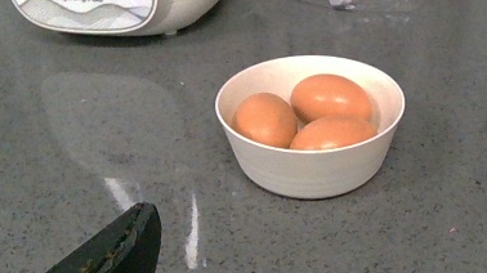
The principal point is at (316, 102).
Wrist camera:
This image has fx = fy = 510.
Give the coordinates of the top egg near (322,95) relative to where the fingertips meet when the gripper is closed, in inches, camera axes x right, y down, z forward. (-0.2, -1.1, 9.8)
